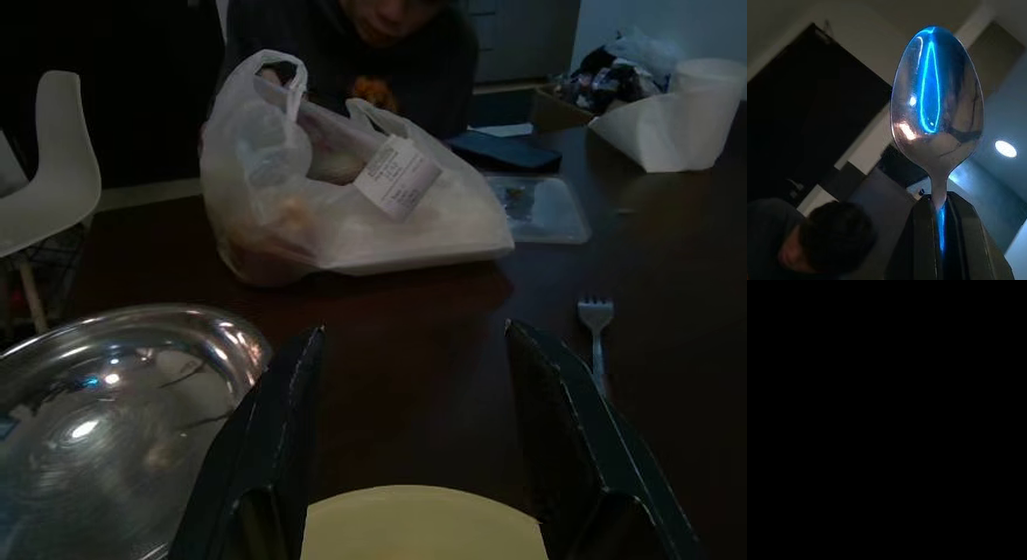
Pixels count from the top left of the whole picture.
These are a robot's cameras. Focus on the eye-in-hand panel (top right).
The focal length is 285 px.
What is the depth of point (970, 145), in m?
0.121
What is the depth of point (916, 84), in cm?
12.4
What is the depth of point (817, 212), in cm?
81.7
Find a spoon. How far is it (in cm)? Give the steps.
Location: (936, 98)
Edges: (890, 117), (983, 117)
Span in pixels = 983 - 890 = 93 px
Real span ≈ 4.1 cm
Depth = focal length * real span / span in pixels = 285 * 4.1 / 93 = 12.6 cm
